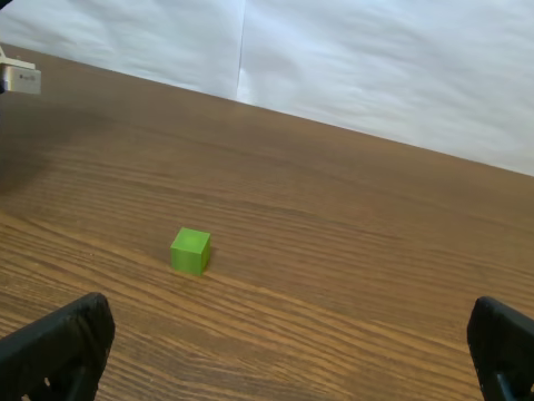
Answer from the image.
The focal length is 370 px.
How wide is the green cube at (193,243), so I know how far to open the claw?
The green cube at (193,243): about 1.2 inches.
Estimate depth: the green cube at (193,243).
12.3 inches from the camera.
